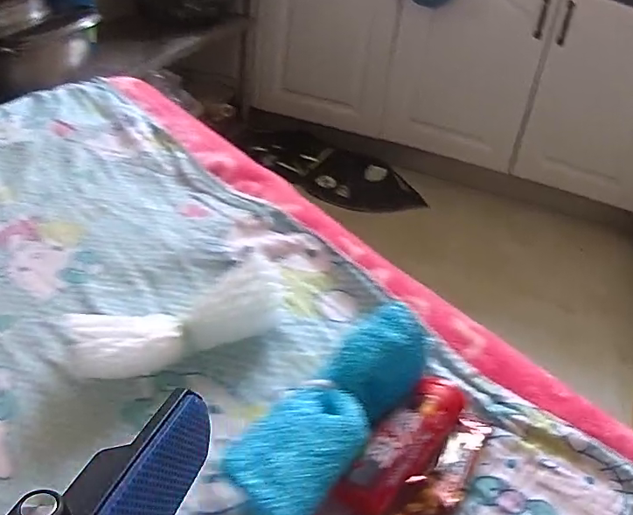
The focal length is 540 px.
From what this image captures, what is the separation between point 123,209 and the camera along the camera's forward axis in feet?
1.447

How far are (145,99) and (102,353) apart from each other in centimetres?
43.5

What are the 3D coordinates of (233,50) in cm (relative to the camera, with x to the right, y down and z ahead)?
(-27.2, -62.8, 156.5)

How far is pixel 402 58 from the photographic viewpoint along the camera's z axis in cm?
143.8

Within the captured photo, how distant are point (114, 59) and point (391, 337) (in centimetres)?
110.0

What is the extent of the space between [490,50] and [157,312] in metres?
1.275

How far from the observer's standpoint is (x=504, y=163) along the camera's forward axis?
1.512 metres

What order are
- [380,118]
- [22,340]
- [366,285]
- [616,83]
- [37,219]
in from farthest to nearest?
[380,118]
[616,83]
[37,219]
[366,285]
[22,340]

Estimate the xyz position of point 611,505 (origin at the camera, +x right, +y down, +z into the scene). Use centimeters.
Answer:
(16.5, 14.8, 25.5)

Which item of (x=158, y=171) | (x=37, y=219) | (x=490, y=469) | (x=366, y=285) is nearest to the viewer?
(x=490, y=469)

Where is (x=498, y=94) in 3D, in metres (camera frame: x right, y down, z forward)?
(0.498, -0.458, 1.395)

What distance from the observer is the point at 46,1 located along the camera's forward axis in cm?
93.1

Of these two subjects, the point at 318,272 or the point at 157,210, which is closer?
the point at 318,272

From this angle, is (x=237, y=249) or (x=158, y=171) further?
(x=158, y=171)

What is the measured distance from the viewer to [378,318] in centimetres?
29.9

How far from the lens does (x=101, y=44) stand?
1.190 m

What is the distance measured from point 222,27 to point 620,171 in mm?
1213

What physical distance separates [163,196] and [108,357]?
8.39 inches

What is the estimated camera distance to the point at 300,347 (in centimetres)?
34.3

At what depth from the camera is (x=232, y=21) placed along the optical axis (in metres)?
1.420

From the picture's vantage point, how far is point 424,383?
0.984 ft

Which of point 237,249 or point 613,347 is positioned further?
point 613,347

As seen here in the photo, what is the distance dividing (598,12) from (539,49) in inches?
7.61
